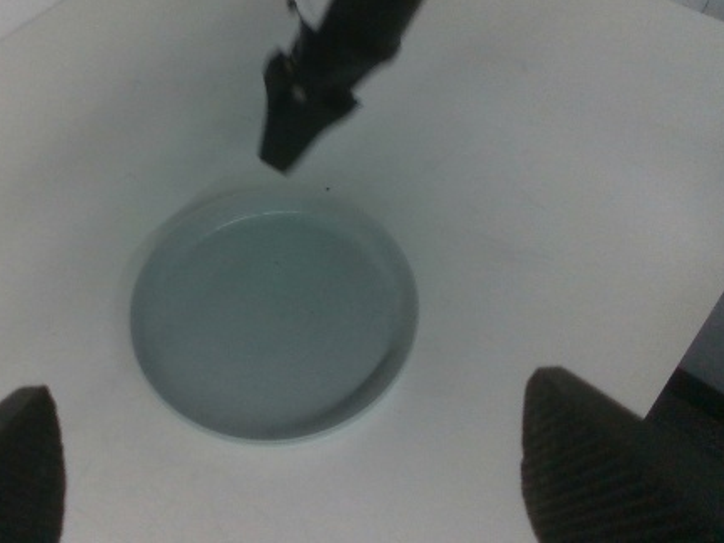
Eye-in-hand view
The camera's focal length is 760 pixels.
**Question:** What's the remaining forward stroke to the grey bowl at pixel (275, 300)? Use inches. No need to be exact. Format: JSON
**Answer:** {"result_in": 15}

